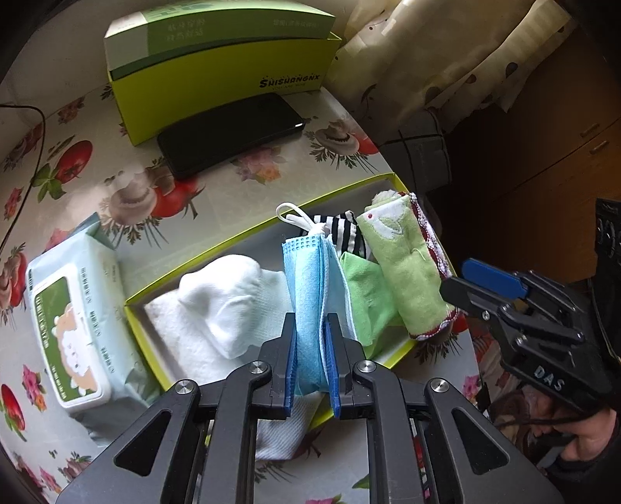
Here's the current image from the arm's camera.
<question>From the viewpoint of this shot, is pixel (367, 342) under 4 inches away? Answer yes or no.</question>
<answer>No</answer>
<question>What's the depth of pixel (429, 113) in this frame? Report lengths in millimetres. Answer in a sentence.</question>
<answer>The z-distance from the camera to pixel (429, 113) is 536 millimetres.</answer>
